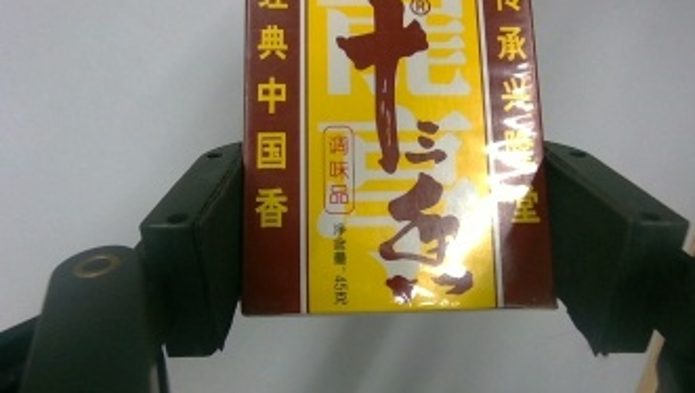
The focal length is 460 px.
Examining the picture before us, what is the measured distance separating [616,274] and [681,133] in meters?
0.162

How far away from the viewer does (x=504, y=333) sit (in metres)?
0.155

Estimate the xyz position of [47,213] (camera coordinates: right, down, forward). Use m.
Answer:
(-0.108, 0.006, 0.167)

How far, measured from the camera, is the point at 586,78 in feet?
0.627

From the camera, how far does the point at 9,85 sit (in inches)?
7.25

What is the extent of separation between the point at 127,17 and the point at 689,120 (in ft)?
0.794

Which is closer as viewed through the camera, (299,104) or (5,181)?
(299,104)

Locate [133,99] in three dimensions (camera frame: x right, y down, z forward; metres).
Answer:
(-0.085, -0.038, 0.183)

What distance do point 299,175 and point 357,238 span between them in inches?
0.58

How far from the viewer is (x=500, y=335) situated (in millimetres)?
155

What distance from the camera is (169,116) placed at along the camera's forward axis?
18.1cm

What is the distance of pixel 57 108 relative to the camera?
7.13 inches

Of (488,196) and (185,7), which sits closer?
(488,196)

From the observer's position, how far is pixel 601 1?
20.5 cm

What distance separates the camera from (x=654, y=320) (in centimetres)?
6.4

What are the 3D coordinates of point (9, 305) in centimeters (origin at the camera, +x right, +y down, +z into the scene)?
(-11.4, 3.7, 15.6)

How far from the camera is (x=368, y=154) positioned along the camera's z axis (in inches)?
3.09

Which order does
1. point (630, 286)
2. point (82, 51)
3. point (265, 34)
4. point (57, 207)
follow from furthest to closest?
point (82, 51) > point (57, 207) > point (265, 34) > point (630, 286)

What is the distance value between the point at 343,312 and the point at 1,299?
14.3 cm

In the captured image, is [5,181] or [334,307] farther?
[5,181]

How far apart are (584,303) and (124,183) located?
0.158 metres

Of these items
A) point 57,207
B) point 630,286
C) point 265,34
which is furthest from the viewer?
point 57,207

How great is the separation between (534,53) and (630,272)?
4.2 centimetres
